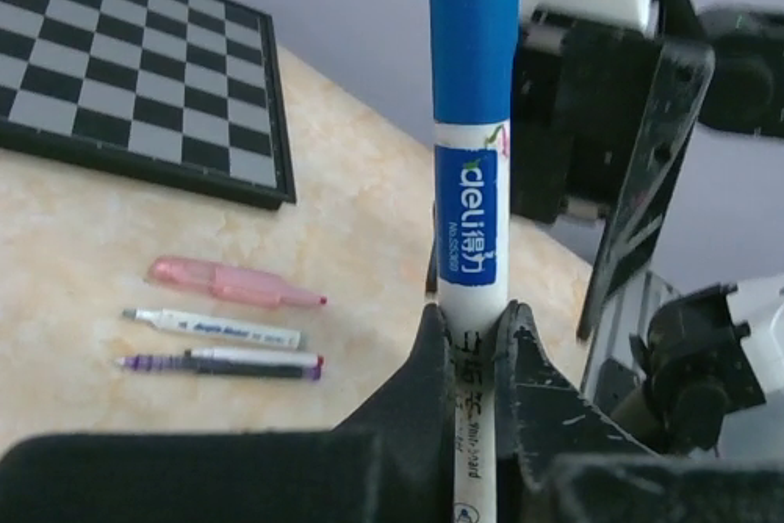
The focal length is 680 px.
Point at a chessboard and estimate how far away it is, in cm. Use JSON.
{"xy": [5, 39], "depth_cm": 48.6}
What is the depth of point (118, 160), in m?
0.463
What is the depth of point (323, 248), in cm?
54.0
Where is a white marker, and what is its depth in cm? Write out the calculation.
Location: (176, 321)
Edges: (124, 313), (300, 340)
Size in pixels = sqrt((300 - 124)**2 + (340 - 313)**2) = 178 px
Physical size ~ 10.6 cm
Distance from the camera = focal length * physical size / size in pixels = 680 * 10.6 / 178 = 40.5 cm
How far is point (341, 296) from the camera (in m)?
0.510
